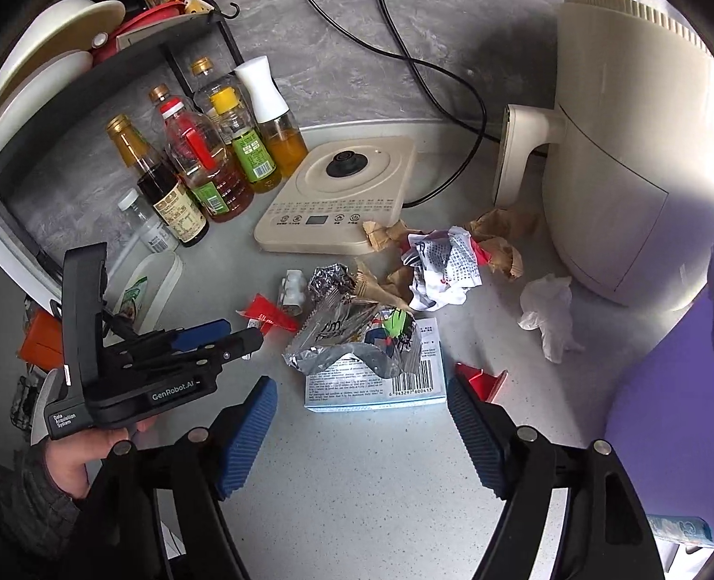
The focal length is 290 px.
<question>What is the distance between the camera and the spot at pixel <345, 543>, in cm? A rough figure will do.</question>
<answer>Approximately 15 cm.</answer>
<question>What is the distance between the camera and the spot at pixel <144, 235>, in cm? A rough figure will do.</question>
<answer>Approximately 37 cm.</answer>
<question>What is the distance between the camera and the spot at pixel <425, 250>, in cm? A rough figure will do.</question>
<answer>Approximately 20 cm.</answer>
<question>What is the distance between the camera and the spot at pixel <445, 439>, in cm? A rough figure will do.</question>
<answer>Approximately 18 cm.</answer>
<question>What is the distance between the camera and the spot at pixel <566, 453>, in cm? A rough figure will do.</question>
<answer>Approximately 6 cm.</answer>
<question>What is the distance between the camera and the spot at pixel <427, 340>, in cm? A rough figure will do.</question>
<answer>Approximately 20 cm.</answer>
